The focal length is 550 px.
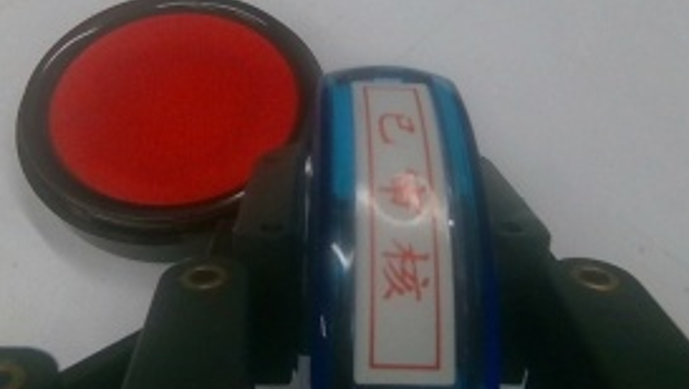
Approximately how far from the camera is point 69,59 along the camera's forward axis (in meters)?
0.124

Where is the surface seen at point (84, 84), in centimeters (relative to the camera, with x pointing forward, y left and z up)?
(12.1, 5.9, 2.5)

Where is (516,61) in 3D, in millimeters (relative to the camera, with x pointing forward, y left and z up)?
(151, -47, 36)

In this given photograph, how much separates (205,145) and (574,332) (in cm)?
8.1

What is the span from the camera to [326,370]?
0.222ft

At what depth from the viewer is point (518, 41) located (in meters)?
0.155

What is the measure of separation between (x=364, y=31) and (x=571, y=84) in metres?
0.058

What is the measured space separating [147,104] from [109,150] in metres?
0.014

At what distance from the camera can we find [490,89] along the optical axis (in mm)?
146

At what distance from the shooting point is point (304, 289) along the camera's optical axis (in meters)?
0.077

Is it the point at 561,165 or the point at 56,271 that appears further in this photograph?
the point at 561,165

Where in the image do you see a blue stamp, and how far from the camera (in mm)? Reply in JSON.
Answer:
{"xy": [400, 263], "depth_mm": 71}

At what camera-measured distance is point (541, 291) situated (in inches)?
2.85

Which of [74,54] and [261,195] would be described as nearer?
[261,195]

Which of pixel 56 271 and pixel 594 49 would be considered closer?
pixel 56 271

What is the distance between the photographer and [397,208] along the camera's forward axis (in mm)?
73

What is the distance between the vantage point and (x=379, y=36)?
0.499 feet

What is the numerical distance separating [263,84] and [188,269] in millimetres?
64
